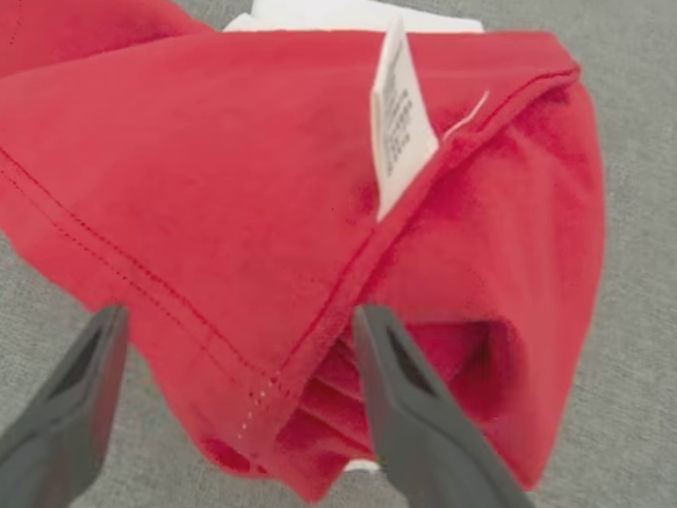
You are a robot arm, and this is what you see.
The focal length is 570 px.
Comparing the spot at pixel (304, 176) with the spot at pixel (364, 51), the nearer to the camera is the spot at pixel (304, 176).
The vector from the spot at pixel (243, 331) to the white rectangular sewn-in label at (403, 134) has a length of 5.1 centimetres.
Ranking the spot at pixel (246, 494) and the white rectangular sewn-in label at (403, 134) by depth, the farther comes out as the spot at pixel (246, 494).
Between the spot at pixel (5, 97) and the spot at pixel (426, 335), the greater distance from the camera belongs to the spot at pixel (5, 97).
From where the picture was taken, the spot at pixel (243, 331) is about 11.9 centimetres away.
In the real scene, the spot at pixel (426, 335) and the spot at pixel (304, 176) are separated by 4.5 centimetres, point to point.
